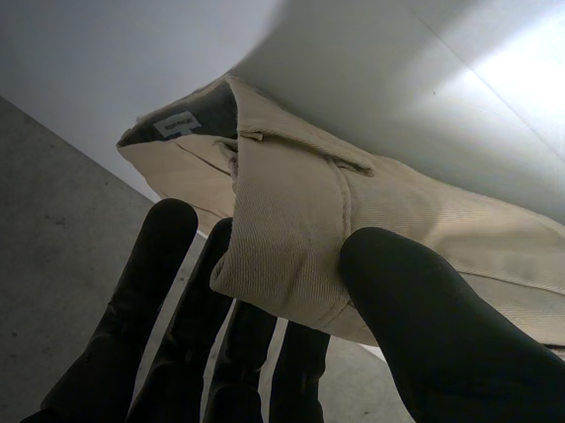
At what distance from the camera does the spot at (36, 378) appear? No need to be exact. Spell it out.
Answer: Fifty-three centimetres.
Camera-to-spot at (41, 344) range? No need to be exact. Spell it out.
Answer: Fifty-four centimetres.
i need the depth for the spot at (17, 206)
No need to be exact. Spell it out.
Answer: Fifty-seven centimetres.
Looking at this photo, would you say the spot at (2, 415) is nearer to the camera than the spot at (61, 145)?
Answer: Yes.
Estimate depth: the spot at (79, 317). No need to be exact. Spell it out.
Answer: Fifty-seven centimetres.
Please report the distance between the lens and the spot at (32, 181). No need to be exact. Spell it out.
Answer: Fifty-eight centimetres.
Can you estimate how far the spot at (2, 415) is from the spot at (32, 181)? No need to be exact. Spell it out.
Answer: Thirty-two centimetres.
